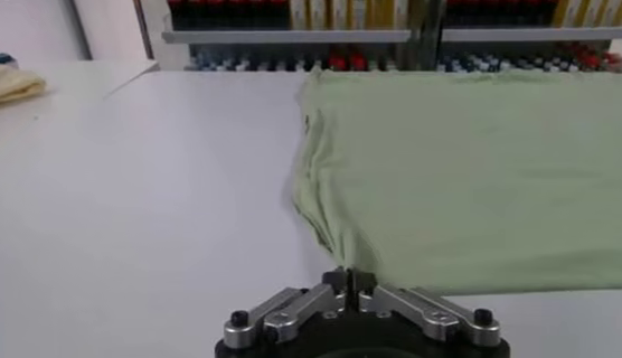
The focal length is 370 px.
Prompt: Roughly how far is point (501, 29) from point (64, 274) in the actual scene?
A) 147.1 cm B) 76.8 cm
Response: A) 147.1 cm

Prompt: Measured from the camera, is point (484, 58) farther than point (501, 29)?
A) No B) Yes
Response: B) Yes

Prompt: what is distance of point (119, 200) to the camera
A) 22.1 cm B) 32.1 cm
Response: B) 32.1 cm

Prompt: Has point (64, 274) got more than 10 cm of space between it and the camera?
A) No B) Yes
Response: B) Yes

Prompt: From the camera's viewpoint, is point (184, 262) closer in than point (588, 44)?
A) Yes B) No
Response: A) Yes

